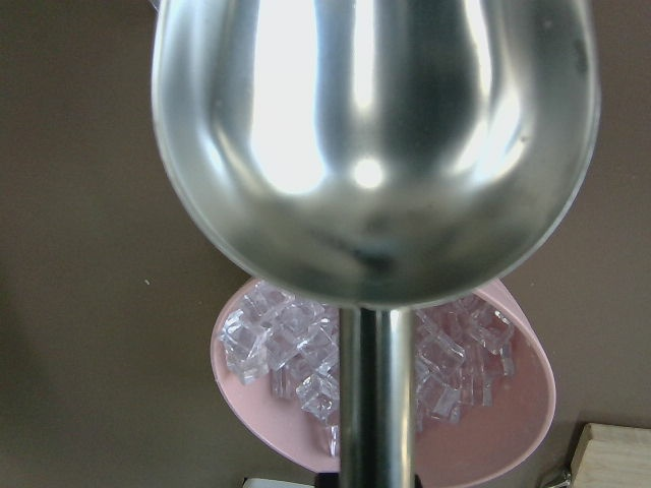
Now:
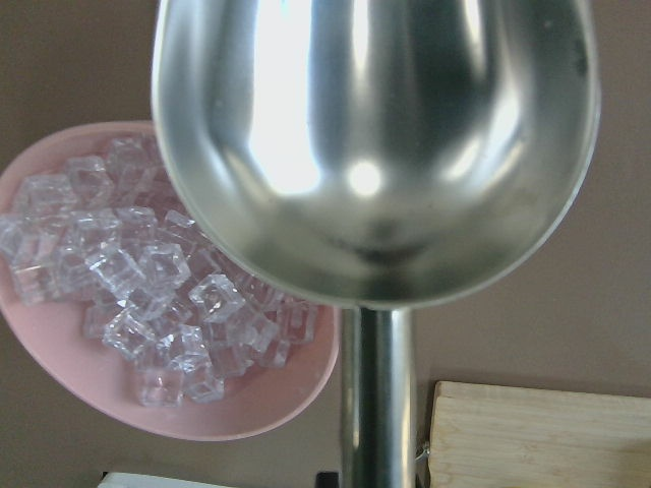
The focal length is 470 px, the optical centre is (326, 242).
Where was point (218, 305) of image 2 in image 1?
hidden
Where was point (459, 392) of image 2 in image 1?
[610, 436]
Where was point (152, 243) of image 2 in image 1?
hidden
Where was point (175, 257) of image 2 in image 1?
hidden
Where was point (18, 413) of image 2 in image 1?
[168, 427]
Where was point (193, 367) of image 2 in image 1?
hidden
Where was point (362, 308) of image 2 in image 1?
on the gripper
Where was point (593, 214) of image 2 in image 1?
out of view
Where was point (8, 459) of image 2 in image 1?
[153, 462]
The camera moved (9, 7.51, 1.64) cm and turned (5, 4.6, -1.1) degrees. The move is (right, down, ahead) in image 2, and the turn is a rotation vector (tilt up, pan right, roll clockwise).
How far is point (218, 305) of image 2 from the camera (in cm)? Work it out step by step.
Same point in image 1: hidden, so can't triangulate
Depth ≈ 29.4 cm
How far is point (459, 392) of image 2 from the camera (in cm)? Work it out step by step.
Same point in image 1: (610, 436)
Lens distortion: small
Corrected for the turn = (610, 436) rotated by (-5, -4.6, 1.1) degrees = (567, 481)
Parallax in x = 567 - 459 = 108 px
Pixels from centre = 567 - 326 = 241 px
Depth = (focal length * move right - pixels from centre * move ahead) / parallax = (470 * 9 - 241 * 1.64) / 108 = (4230 - 395.24) / 108 = 3834.76 / 108 = 35.5 cm
